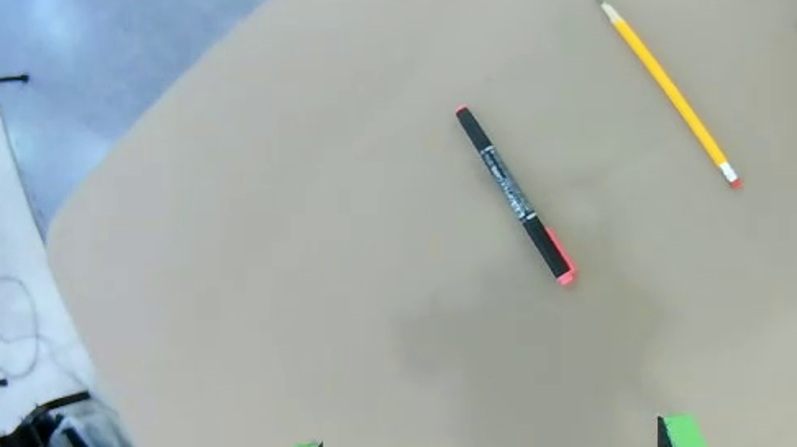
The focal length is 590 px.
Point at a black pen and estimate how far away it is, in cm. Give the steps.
Location: (541, 234)
Edge pixels: (460, 109), (570, 280)
Apparent size = sqrt((570 - 460)^2 + (280 - 109)^2) = 203 px
Actual size: about 13.3 cm
Depth = focal length * actual size / apparent size = 590 * 13.3 / 203 = 38.7 cm
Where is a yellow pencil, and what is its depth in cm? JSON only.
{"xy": [619, 22], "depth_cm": 36.7}
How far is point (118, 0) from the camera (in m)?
1.448
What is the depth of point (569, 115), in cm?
38.0
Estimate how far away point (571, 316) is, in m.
0.388
